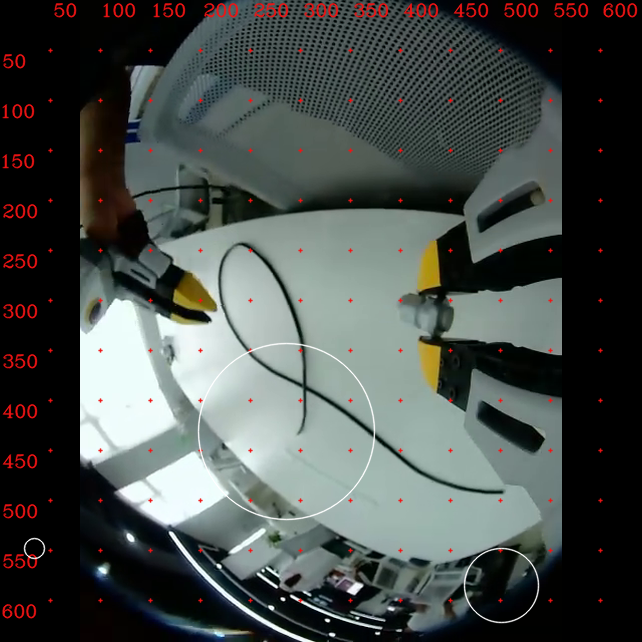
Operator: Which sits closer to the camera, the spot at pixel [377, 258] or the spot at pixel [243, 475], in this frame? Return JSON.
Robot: {"value": "spot at pixel [377, 258]"}
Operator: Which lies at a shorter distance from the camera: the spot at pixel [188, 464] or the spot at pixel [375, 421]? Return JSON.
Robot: {"value": "spot at pixel [375, 421]"}
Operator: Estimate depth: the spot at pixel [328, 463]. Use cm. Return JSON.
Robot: {"value_cm": 40.0}
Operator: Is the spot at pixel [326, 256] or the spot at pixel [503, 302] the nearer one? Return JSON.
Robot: {"value": "spot at pixel [503, 302]"}
